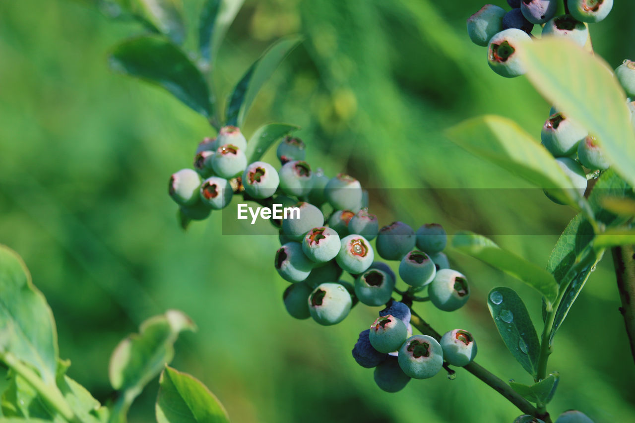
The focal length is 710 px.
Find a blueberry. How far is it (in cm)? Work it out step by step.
Location: (507, 52)
Edges: (503, 76), (510, 28)
Size in pixels = √((510 - 503)² + (76 - 28)²) = 49 px
Real size ≈ 1.3 cm
Depth = focal length × real size / size in pixels = 710 × 1.3 / 49 = 18.8 cm
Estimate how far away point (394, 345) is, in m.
0.185
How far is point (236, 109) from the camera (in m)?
0.253
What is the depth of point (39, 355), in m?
0.176
